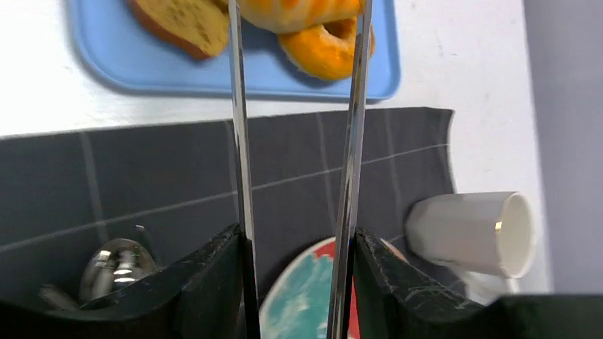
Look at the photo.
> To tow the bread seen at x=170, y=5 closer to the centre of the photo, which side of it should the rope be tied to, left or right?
Right
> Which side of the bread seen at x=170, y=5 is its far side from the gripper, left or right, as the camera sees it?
Left
